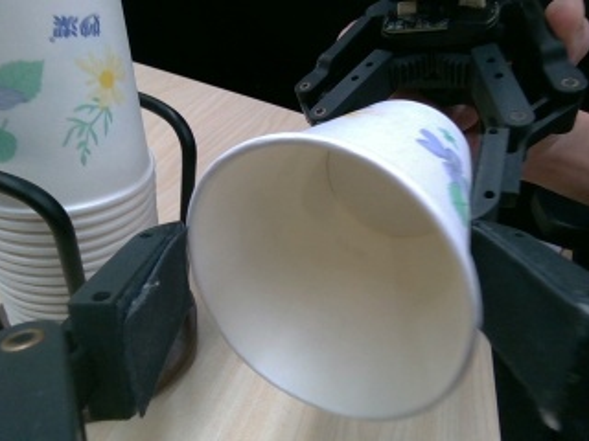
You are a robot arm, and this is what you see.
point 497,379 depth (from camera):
28.4 centimetres
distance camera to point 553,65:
14.6 centimetres
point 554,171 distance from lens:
28.4 centimetres
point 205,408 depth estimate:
20.4 centimetres
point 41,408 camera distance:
4.9 centimetres
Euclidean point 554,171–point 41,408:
32.4 centimetres
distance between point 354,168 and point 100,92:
8.9 centimetres
